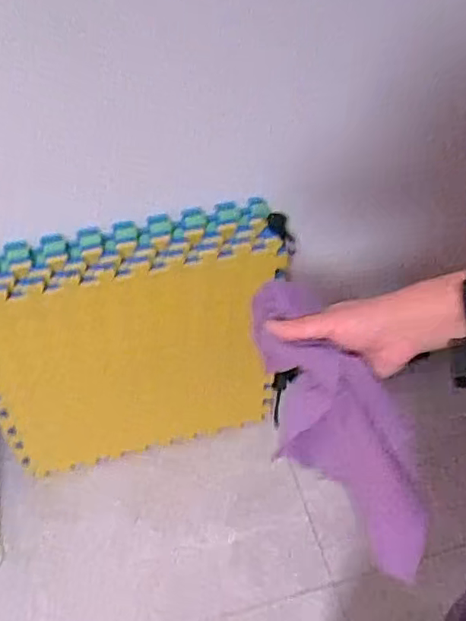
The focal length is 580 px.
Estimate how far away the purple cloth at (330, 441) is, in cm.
51.9
